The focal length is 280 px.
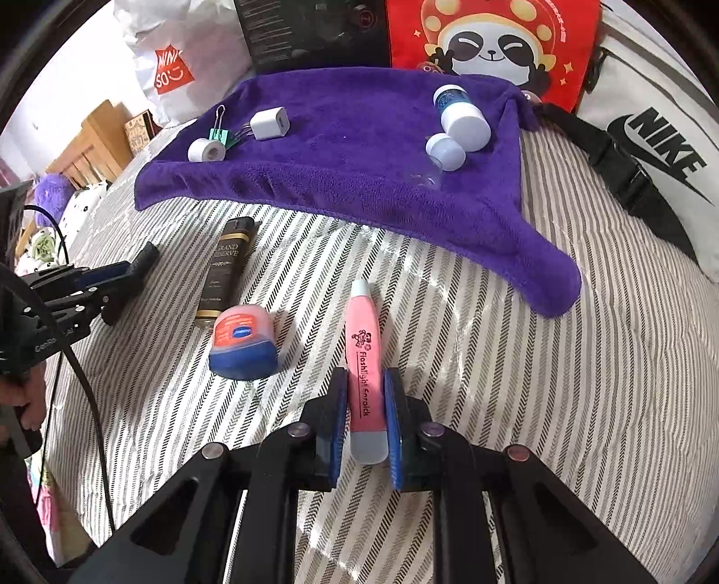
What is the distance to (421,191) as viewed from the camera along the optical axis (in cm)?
12.8

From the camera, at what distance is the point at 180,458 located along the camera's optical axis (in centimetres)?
11.2

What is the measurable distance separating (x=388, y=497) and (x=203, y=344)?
13.1 centimetres

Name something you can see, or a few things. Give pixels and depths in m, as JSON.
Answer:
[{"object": "blue lid", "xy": [244, 362], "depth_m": 0.119}, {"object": "pink flashlight earpick", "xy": [366, 360], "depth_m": 0.119}]

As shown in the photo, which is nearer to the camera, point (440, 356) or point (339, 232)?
point (440, 356)

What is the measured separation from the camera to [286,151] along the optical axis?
220mm

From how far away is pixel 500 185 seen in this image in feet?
0.429

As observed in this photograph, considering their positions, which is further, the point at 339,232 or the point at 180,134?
the point at 180,134

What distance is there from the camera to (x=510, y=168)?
137 mm

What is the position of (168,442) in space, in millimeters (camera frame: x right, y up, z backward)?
(-113, -86, -117)

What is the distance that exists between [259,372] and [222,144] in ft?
0.738

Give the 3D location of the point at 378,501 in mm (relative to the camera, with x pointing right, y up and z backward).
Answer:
(8, -93, -97)

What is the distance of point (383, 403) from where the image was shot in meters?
0.108

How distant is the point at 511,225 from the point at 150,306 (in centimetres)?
23.8

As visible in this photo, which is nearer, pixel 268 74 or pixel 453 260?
pixel 453 260

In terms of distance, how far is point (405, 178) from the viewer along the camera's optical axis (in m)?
0.182

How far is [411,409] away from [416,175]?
0.514ft

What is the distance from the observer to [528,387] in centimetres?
11.2
